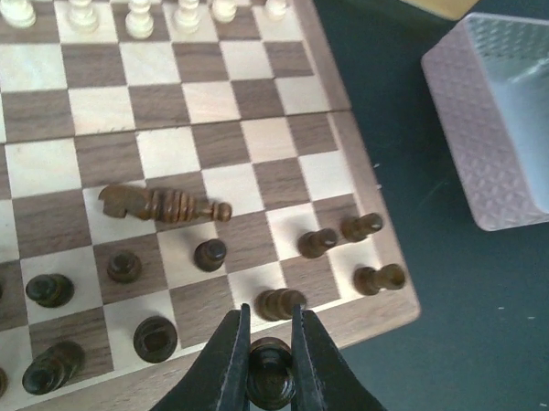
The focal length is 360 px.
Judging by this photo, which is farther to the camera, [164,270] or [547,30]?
[547,30]

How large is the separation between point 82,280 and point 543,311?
333mm

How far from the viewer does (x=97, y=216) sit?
0.177m

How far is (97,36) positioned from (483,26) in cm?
30.4

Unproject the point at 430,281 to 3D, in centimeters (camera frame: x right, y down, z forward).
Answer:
(11.3, 5.5, 25.9)

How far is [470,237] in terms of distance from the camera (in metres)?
0.284

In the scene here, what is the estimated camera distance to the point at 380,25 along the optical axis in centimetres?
32.4

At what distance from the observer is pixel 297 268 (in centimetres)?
20.4

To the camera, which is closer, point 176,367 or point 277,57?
point 176,367

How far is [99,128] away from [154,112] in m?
0.031

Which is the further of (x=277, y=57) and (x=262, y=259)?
(x=277, y=57)

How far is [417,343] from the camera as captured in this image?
241 mm

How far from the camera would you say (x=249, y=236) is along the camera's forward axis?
200mm

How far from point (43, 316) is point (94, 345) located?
0.086 feet

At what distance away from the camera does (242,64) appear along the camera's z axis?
232 millimetres

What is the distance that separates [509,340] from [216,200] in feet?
0.795

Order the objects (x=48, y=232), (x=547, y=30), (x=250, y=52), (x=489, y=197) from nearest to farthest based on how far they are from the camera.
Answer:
(x=48, y=232), (x=250, y=52), (x=489, y=197), (x=547, y=30)

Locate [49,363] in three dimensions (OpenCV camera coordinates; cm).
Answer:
(-7.9, 5.6, 12.4)

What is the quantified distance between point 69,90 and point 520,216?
30.3 centimetres

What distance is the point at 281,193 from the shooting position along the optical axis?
0.702ft

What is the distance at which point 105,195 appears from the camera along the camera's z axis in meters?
0.170

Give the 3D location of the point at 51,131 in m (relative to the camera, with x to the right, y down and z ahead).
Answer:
(-0.115, -0.038, 0.182)

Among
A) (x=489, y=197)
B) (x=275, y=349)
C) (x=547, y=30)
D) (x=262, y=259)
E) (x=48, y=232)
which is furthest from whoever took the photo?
(x=547, y=30)
